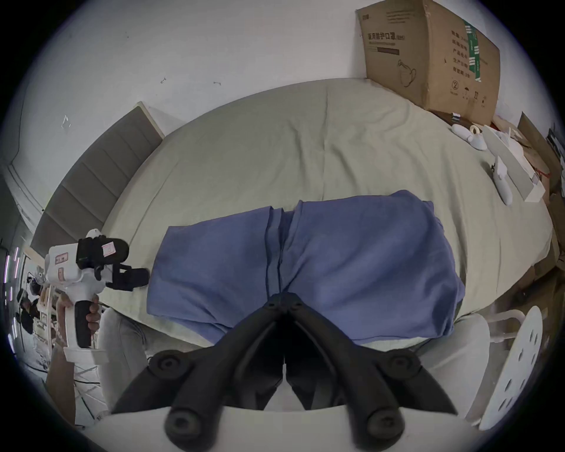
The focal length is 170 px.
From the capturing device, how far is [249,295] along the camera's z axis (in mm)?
164

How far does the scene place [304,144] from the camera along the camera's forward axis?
328 millimetres

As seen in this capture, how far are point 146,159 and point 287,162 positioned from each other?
1077 millimetres

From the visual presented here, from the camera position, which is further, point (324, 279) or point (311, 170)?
point (311, 170)

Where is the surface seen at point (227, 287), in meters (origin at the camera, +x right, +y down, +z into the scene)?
(-0.062, 0.069, 0.174)

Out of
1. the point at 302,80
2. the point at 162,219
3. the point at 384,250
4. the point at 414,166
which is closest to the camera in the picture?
the point at 384,250

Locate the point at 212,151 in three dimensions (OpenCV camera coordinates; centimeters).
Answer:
(-20.5, -21.9, 43.7)

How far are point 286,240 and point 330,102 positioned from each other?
53.3 centimetres

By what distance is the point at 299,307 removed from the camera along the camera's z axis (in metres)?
0.08

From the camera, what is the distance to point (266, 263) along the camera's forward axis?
0.18m

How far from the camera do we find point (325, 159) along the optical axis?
28.5cm

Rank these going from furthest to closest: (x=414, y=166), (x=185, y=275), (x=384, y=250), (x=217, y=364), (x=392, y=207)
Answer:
1. (x=414, y=166)
2. (x=185, y=275)
3. (x=392, y=207)
4. (x=384, y=250)
5. (x=217, y=364)

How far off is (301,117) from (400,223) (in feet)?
1.37

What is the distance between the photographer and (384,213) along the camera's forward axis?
16.7cm

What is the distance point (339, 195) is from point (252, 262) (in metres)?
0.15

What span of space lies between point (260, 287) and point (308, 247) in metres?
0.07

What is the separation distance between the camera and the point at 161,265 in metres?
0.21

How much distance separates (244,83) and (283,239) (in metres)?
1.08

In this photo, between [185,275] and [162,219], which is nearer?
[185,275]

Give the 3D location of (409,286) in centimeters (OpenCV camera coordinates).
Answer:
(11.2, 5.3, 11.3)

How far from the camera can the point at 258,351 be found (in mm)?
58

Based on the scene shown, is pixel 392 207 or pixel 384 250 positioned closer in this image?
pixel 384 250

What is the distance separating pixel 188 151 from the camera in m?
0.51
